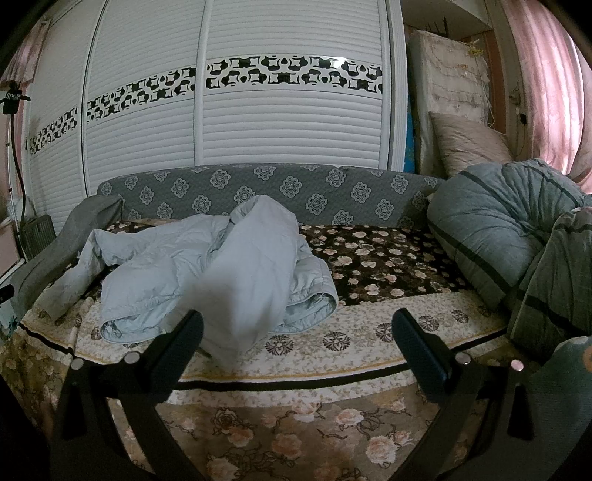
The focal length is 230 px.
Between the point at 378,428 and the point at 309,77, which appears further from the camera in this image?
the point at 309,77

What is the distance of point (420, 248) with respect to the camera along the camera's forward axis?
724mm

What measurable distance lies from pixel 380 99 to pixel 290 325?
1161 millimetres

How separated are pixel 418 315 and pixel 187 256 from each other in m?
0.50

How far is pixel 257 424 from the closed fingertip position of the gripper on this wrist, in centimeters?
24.0

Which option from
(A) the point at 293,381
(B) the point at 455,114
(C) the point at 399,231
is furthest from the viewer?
(B) the point at 455,114

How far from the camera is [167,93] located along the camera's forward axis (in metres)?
0.88

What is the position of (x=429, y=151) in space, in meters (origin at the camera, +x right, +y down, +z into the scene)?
(0.833, -0.589, 1.179)

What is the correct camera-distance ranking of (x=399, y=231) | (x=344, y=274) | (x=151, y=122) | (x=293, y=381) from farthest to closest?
1. (x=151, y=122)
2. (x=399, y=231)
3. (x=344, y=274)
4. (x=293, y=381)

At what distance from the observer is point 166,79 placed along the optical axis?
84.1cm

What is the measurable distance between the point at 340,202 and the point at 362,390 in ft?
2.29

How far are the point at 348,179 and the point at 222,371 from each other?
30.47 inches

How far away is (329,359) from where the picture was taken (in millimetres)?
341

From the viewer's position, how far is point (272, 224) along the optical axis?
450 mm

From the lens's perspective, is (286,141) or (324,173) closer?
(324,173)

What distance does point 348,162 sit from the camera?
3.586 feet

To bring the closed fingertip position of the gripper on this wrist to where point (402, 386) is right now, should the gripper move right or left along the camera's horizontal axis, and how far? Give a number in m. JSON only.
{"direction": "right", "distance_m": 0.164}

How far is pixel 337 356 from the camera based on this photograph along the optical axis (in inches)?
13.67

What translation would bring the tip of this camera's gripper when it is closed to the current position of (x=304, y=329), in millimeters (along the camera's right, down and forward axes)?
(12, 113, 255)

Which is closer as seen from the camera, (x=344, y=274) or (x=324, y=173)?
(x=344, y=274)

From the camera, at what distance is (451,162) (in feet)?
3.29

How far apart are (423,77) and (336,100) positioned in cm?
71.8

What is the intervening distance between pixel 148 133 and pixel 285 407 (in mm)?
1373

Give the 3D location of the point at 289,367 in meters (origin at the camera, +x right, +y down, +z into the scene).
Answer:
(-0.012, 0.197, 0.328)

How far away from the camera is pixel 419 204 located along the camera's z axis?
865mm

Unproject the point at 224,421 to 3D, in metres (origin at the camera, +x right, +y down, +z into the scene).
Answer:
(-0.101, 0.245, 0.233)

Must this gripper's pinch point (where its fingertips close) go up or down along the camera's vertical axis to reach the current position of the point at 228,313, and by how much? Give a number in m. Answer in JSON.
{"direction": "down", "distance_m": 0.064}
